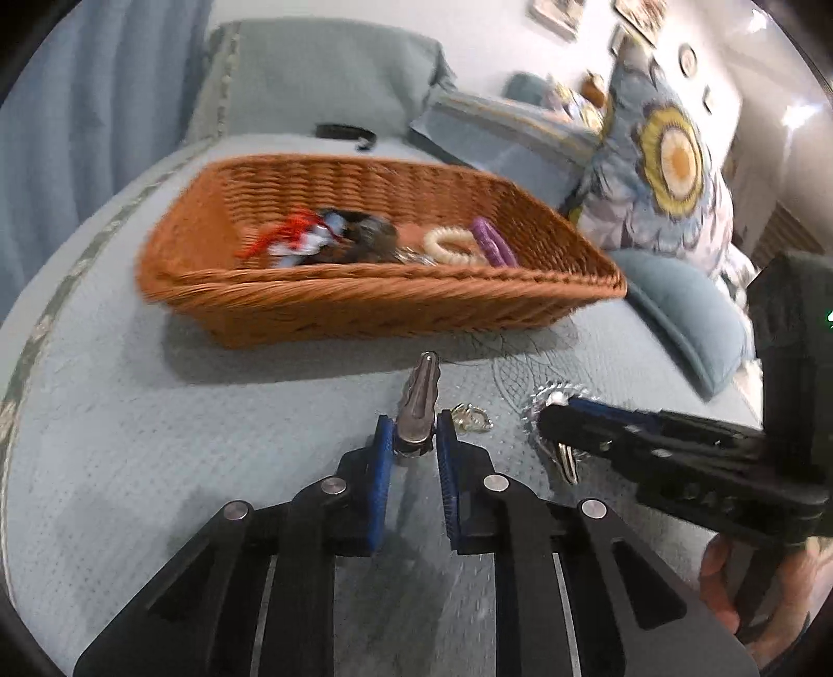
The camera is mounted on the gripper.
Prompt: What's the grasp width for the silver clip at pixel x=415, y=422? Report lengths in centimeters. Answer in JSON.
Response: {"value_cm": 1.5}

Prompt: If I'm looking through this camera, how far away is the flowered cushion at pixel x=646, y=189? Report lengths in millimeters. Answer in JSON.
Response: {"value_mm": 321}

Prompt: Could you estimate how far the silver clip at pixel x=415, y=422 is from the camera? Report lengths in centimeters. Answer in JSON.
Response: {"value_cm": 13.1}

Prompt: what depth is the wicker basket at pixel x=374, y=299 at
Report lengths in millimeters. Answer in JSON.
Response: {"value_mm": 119}

